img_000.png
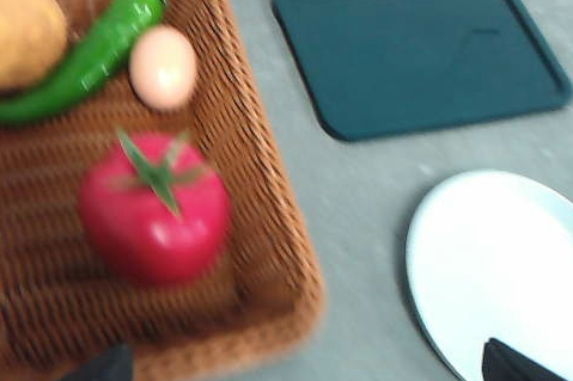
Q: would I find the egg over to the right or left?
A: left
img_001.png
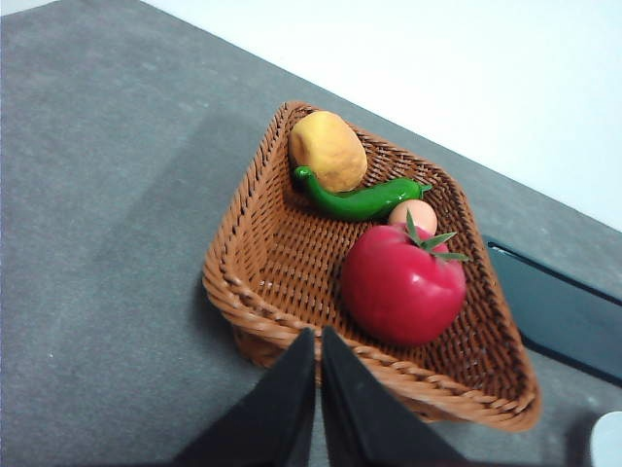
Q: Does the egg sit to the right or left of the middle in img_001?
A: right
